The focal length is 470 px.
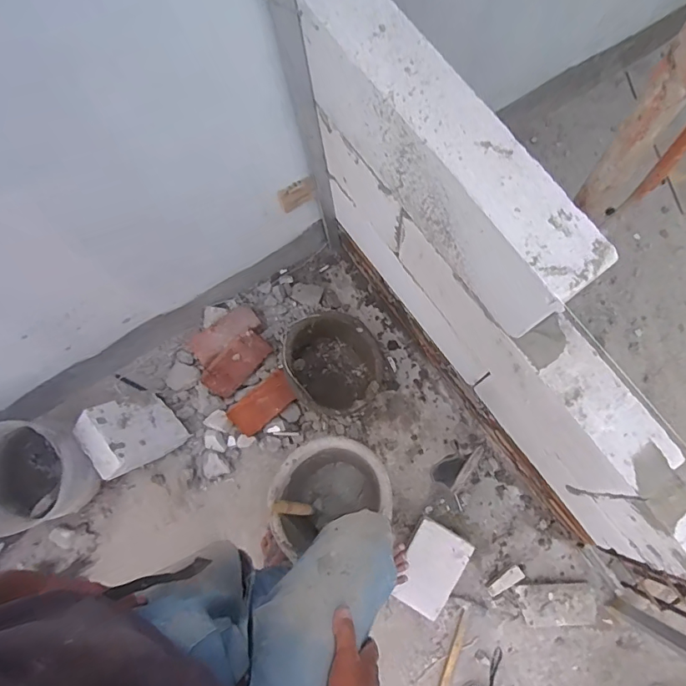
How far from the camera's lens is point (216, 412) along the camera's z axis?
129.6 cm

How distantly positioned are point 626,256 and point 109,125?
132.8cm

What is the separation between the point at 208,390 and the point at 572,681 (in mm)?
1209

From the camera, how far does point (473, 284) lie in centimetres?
74.3

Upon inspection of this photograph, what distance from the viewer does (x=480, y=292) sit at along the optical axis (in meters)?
0.741

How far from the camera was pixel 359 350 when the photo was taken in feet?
4.048

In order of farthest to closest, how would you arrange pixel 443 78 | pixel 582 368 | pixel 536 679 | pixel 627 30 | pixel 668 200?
pixel 668 200, pixel 627 30, pixel 536 679, pixel 582 368, pixel 443 78

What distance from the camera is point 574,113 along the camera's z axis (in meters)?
1.496

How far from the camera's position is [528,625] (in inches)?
44.24

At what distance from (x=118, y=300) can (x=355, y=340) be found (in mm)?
560

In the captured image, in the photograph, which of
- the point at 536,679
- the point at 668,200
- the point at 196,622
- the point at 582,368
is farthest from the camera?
the point at 668,200

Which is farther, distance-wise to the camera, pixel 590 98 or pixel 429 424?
pixel 590 98

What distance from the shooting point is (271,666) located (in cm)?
48.0

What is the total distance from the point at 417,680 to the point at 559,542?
505mm

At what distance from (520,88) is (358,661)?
1.383 m

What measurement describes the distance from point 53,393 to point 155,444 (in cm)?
35.4

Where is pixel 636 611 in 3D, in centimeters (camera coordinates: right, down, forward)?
(68.6, 62.8, 101.6)

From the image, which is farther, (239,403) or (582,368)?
(239,403)

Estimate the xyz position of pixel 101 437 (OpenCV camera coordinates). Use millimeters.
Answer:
(-567, 229, 1156)

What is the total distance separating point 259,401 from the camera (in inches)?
49.79

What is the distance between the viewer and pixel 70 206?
81.2 cm

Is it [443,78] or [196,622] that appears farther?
[443,78]

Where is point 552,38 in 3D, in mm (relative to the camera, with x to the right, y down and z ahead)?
(508, -727, 1141)
